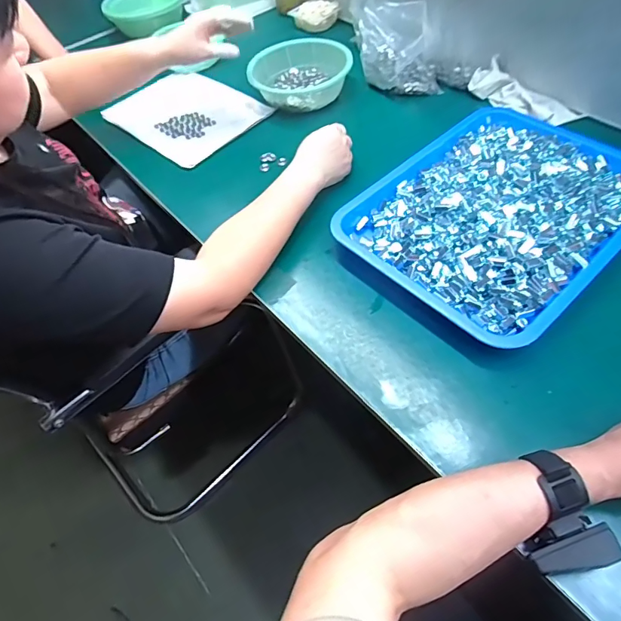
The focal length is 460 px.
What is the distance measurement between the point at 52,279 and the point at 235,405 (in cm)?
78.5

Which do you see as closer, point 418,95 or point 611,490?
point 611,490

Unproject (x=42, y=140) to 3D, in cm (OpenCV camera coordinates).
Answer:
(-40.7, -25.9, 70.7)

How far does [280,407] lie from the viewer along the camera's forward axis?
1226 mm

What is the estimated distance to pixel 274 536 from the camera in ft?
3.69

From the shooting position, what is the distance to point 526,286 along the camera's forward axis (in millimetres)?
512

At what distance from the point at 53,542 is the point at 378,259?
3.539 ft

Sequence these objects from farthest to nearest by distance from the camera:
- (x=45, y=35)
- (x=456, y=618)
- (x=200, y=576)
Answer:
(x=200, y=576) → (x=45, y=35) → (x=456, y=618)

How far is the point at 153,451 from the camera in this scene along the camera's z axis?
1.19m

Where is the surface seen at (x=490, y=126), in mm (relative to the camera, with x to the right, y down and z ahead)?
(282, -287, 696)

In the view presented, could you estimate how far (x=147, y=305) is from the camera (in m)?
0.54

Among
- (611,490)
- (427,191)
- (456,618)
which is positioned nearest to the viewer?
(611,490)

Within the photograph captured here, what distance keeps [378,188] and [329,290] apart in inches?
6.83

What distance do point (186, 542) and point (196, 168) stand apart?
0.89 meters

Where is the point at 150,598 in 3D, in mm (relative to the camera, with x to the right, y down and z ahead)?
(-370, 667, 1078)

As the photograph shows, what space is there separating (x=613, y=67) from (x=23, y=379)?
1.15 m

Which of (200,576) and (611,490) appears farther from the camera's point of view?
(200,576)

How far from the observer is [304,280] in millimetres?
614

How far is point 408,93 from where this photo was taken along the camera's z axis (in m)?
0.82

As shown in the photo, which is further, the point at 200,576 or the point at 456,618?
the point at 200,576

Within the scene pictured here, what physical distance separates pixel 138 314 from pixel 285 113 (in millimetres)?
477

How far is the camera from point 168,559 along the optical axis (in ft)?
3.67

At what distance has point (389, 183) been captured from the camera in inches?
25.90
